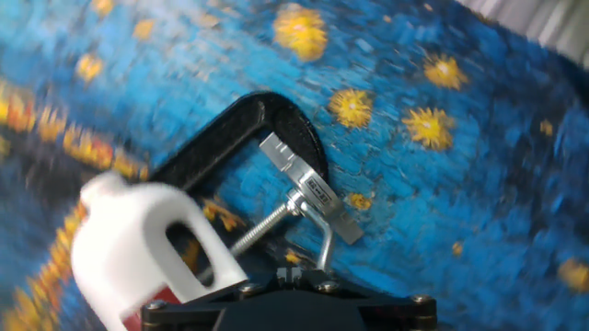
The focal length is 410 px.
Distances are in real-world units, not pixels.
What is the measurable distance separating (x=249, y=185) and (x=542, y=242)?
33.6 cm

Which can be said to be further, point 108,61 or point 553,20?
point 553,20

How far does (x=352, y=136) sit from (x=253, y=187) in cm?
12.6

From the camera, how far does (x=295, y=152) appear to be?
17.89 inches

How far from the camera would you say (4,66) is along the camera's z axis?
18.12 inches

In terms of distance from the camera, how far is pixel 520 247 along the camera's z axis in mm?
470

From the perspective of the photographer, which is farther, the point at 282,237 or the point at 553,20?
the point at 553,20

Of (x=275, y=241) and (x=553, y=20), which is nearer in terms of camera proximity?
(x=275, y=241)

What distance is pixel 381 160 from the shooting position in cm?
47.4

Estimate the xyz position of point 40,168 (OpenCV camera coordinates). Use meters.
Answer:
(-0.280, 0.008, 0.456)

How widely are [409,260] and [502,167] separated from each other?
15.1 cm

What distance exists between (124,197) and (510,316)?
42.4cm

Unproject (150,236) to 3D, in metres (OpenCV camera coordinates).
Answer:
(-0.127, 0.065, 0.362)

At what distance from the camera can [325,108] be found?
475mm

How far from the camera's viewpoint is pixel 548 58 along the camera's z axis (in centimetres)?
49.1

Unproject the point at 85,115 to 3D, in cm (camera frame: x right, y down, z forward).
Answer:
(-23.4, -5.1, 46.1)

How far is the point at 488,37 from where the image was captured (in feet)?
1.605

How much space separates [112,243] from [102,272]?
2.5 cm

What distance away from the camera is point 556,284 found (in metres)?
0.467

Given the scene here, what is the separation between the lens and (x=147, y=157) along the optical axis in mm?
462

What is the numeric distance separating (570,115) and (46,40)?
23.69 inches
